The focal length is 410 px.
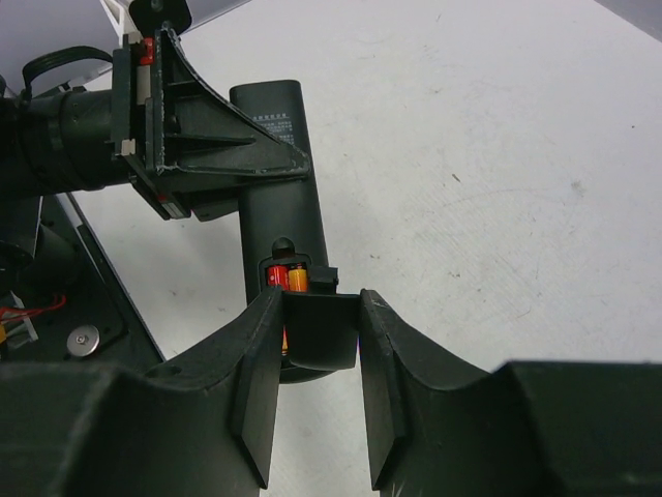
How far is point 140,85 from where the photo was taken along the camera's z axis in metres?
0.23

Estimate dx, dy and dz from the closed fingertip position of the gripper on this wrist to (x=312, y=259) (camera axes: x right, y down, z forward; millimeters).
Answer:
(-6, -12, 68)

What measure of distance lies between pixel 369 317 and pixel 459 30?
543 millimetres

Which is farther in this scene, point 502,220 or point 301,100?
point 502,220

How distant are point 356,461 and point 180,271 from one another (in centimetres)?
23.9

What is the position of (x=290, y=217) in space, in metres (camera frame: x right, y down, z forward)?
(-0.021, -0.016, 0.223)

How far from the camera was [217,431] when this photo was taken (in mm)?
65

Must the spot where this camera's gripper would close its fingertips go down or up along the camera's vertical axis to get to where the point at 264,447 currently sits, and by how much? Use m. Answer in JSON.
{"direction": "down", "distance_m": 0.036}

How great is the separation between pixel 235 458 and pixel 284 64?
519 millimetres

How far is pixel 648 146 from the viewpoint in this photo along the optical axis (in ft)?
1.49

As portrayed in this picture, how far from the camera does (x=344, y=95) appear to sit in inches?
19.43

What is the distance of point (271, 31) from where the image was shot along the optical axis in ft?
1.78

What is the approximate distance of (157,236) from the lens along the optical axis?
0.42 m

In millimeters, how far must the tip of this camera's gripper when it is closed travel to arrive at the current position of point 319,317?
7

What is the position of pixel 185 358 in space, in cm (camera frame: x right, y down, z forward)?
(-2.9, 2.3, 8.2)

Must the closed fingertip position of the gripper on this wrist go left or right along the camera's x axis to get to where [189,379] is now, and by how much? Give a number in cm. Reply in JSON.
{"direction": "left", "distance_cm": 2.0}

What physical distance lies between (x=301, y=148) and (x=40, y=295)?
304mm

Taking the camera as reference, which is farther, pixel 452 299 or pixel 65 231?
pixel 65 231

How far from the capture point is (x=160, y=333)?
1.248 feet

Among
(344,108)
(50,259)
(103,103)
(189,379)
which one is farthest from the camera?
(344,108)

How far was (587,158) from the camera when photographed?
0.45m

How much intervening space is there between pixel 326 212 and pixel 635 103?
39.5 centimetres

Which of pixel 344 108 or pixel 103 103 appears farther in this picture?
pixel 344 108

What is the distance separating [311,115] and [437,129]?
147mm

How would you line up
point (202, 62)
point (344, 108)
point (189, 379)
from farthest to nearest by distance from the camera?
point (202, 62), point (344, 108), point (189, 379)

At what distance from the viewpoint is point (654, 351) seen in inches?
14.28

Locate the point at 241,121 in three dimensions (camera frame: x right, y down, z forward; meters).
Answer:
(-0.050, -0.072, 0.233)
